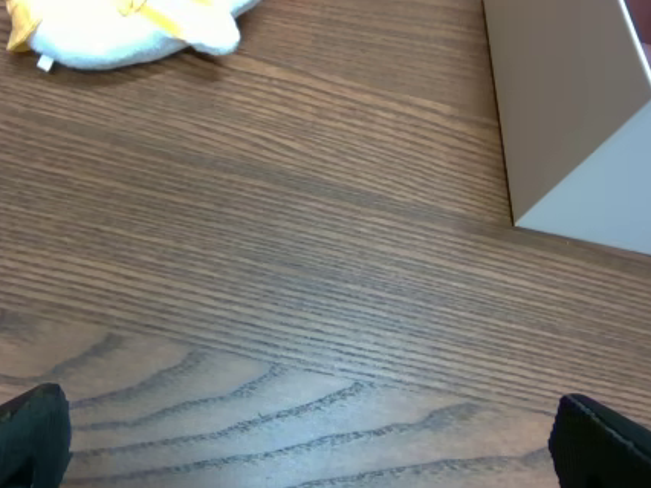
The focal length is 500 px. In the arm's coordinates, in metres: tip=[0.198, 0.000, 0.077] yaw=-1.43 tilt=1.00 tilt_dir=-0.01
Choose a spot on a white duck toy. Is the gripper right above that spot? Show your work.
White duck toy: at (106, 11)
Where the gripper would land: (252, 457)
Gap right in the image ≈ -0.080 m
Gap up in the image ≈ 0.171 m
Image right, in the arm's axes = (cos(yaw), sin(yaw)) = (cos(-1.43), sin(-1.43)) = (0.140, -0.990)
Image up, in the arm's axes = (-sin(yaw), cos(yaw)) = (0.990, 0.140)
Move = gap right × image right + gap up × image up = -0.080 × (0.140, -0.990) + 0.171 × (0.990, 0.140) = (0.158, 0.103) m
Goal = tip + move = (0.198, 0.000) + (0.158, 0.103) = (0.356, 0.103) m
Distance to move = √(0.158² + 0.103²) = 0.189 m
Lined up (within 0.02 m)? 0.189 ≥ 0.02, so no
